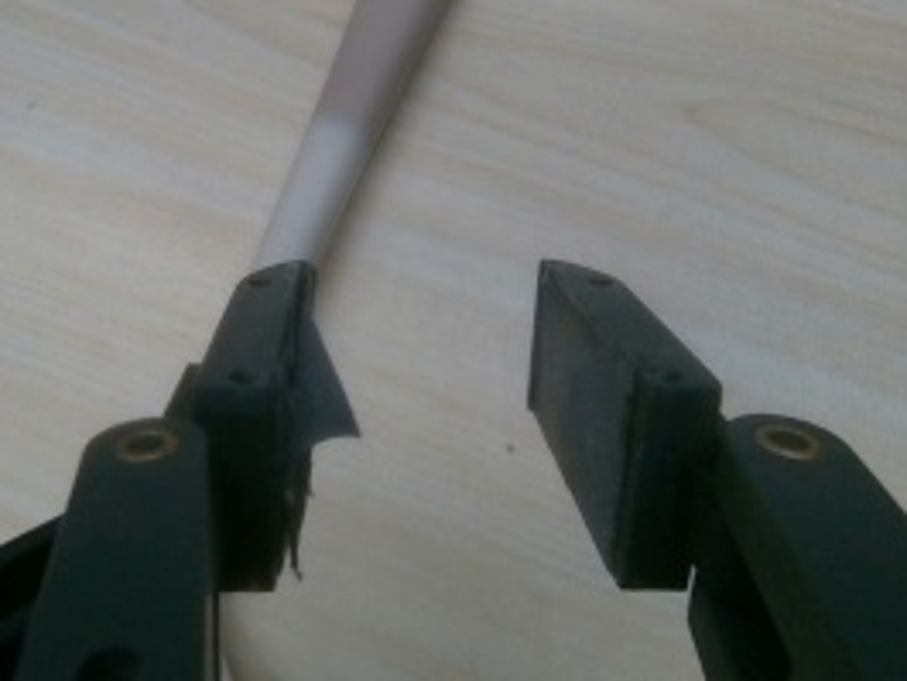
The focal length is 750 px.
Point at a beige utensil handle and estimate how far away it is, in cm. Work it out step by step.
Position in the image: (385, 22)
Edge pixels: (341, 47), (407, 77)
Span in the image = √((407 - 341)² + (77 - 47)²) = 72 px
Real span ≈ 1.8 cm
Distance = focal length · real span / span in the image = 750 · 1.8 / 72 = 18.8 cm
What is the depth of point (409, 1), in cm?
18.6
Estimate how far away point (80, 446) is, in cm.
17.3
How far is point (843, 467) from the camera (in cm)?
6.6
